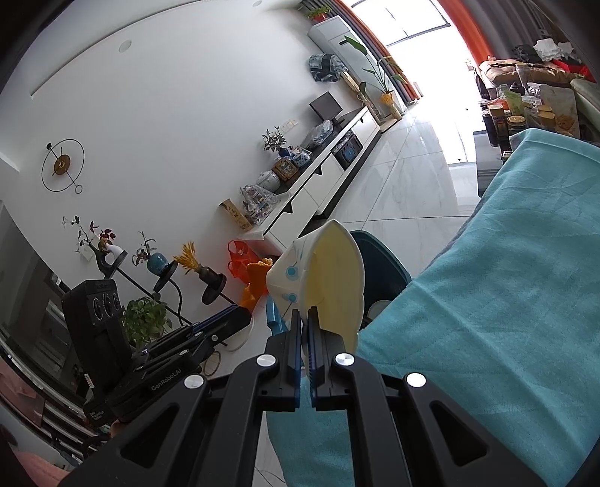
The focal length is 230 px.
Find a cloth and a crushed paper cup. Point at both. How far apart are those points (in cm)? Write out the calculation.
Cloth: pixel (471, 342), depth ≈ 10.8 cm
Crushed paper cup: pixel (319, 271), depth ≈ 14.1 cm
Difference across the image ≈ 10.5 cm
Depth difference = 14.1 - 10.8 = 3.3 cm
Total distance = sqrt(difference across the image^2 + depth difference^2) = sqrt(10.5^2 + 3.3^2) = 11.0 cm
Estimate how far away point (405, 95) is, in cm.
247.8
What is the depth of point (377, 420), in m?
0.050
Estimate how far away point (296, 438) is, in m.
0.136
